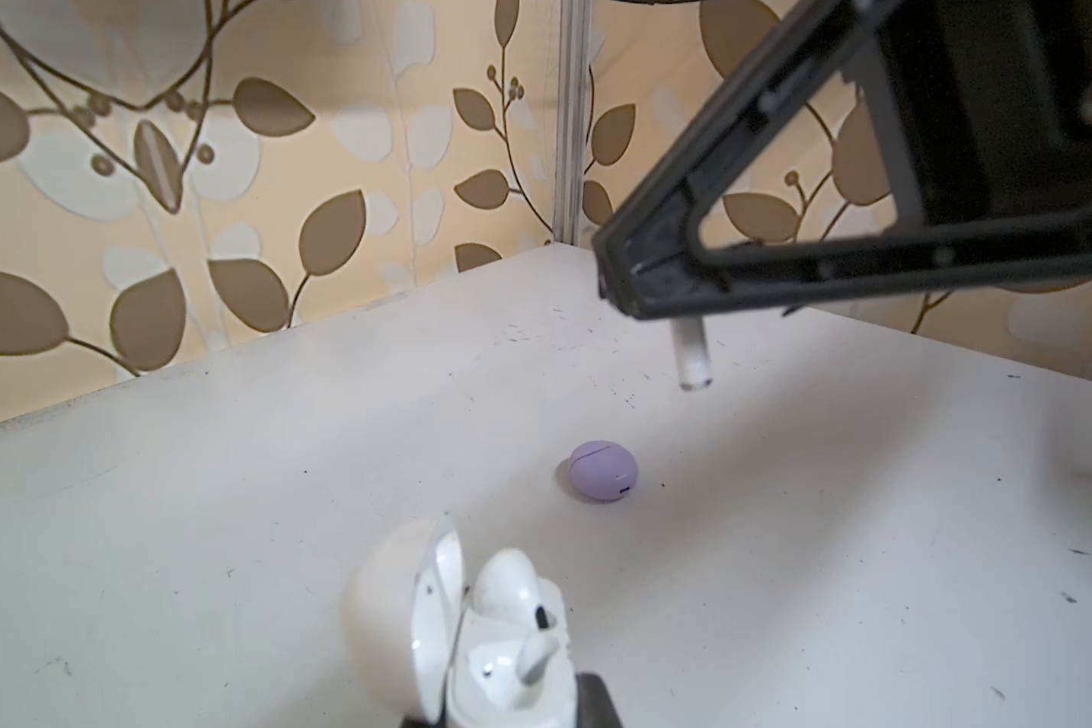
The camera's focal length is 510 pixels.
The span of the lid from edge to edge is 19 mm.
Measured from the camera, the closer of the stem at pixel [506, 46] and the lid is the lid.
